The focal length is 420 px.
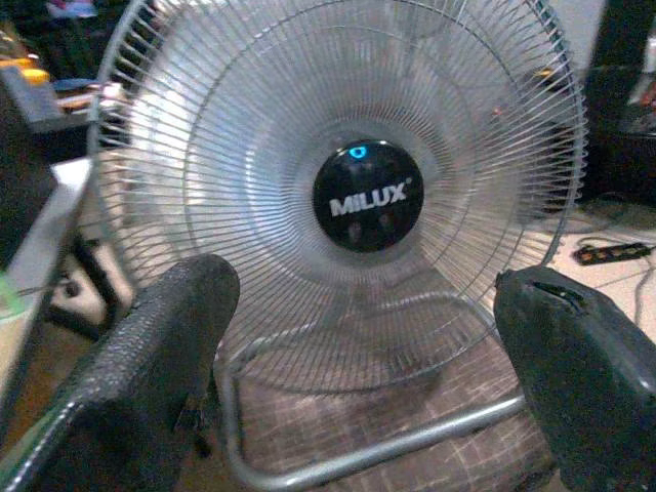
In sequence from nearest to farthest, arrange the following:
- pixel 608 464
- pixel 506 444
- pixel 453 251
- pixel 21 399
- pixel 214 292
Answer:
pixel 608 464
pixel 214 292
pixel 21 399
pixel 453 251
pixel 506 444

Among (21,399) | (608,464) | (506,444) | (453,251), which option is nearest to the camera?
(608,464)

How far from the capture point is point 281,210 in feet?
0.965

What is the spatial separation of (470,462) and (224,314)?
0.477 metres

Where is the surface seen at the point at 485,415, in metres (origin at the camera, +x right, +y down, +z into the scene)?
(0.181, 0.197, 0.489)

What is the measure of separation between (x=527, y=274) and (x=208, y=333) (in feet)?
0.224

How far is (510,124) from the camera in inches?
12.12

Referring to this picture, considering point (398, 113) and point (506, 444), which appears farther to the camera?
point (506, 444)

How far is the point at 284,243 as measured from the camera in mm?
303

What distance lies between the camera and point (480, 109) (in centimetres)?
29.7

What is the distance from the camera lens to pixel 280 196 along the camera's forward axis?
0.291m

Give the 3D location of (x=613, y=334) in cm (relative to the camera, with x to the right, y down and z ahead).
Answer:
(4.5, 1.4, 6.6)

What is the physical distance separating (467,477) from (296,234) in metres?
0.362

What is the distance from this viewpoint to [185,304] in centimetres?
7.3

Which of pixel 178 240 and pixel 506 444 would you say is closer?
pixel 178 240

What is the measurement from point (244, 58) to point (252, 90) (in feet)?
0.063

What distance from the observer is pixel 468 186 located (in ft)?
1.070

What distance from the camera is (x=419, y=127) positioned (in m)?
0.292

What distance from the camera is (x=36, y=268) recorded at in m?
0.324

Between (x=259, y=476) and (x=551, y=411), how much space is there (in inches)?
17.95

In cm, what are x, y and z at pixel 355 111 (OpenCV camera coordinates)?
(1.6, -9.2, 27.8)

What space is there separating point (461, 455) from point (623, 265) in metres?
0.741

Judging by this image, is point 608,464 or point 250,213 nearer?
point 608,464
